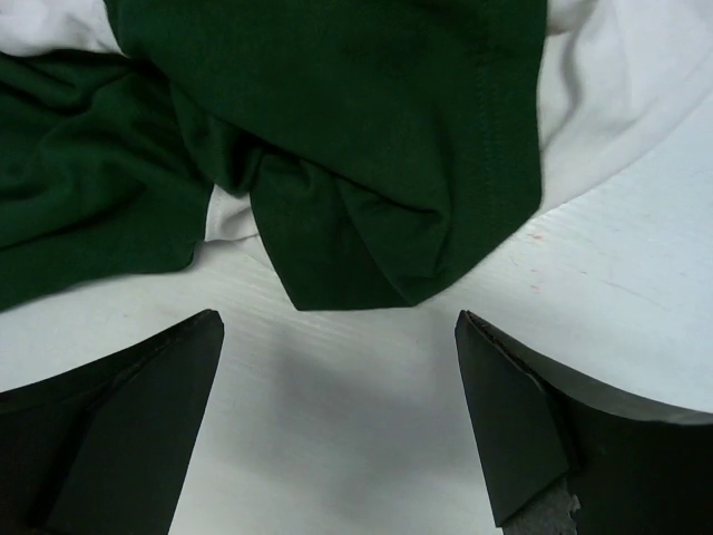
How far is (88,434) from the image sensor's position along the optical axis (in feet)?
0.25

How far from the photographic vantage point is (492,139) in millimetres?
151

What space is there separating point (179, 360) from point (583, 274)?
6.06 inches

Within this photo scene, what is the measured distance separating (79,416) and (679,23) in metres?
0.22

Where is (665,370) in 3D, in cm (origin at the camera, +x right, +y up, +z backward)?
(12.8, -4.0, -17.8)

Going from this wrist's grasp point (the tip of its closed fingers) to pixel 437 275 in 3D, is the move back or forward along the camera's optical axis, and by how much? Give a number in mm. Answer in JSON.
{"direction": "forward", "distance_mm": 21}

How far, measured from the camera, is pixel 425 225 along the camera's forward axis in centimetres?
15.4

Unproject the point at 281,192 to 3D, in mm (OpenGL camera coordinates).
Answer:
(-27, 30, -158)

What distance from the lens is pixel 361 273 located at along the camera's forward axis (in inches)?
6.98

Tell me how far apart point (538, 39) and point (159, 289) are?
180mm

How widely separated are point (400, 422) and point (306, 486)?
5.5cm

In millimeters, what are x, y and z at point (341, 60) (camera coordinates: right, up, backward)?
(-5, 65, -132)

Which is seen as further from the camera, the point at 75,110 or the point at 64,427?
the point at 75,110

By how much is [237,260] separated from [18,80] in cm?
11.1

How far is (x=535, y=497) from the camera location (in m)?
0.09

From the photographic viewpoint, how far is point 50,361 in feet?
0.69

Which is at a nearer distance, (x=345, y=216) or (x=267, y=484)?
(x=345, y=216)

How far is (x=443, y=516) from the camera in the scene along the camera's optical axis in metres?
0.20

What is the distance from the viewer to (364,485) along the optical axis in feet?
0.65

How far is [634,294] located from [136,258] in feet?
0.69

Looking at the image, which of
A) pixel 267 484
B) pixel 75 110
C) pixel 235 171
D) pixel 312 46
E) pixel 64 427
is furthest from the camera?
pixel 267 484

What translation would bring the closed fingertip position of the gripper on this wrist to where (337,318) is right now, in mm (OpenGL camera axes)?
(-2, -3, -41)

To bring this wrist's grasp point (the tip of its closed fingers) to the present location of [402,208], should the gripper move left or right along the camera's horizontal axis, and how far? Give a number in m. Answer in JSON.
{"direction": "right", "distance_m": 0.022}

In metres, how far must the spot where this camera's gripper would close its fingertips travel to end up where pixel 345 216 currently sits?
0.04

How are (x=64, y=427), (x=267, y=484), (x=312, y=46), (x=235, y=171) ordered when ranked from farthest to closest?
(x=267, y=484)
(x=235, y=171)
(x=312, y=46)
(x=64, y=427)

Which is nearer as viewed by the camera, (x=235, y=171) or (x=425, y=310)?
(x=235, y=171)

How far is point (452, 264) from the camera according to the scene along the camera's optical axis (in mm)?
168
